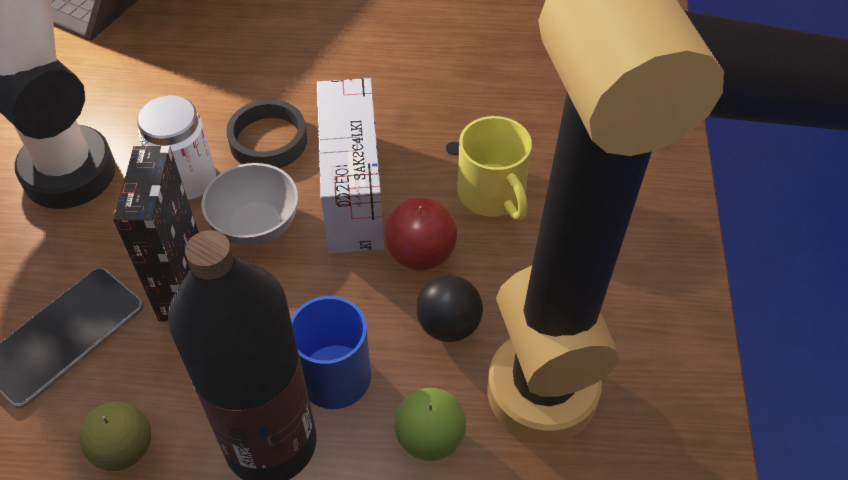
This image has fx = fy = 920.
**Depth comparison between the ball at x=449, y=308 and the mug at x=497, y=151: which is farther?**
the mug

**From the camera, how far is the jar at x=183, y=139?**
974 millimeters

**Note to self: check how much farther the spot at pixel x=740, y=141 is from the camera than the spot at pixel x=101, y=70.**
805 millimeters

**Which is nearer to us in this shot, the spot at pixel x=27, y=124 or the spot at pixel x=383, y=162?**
the spot at pixel x=27, y=124

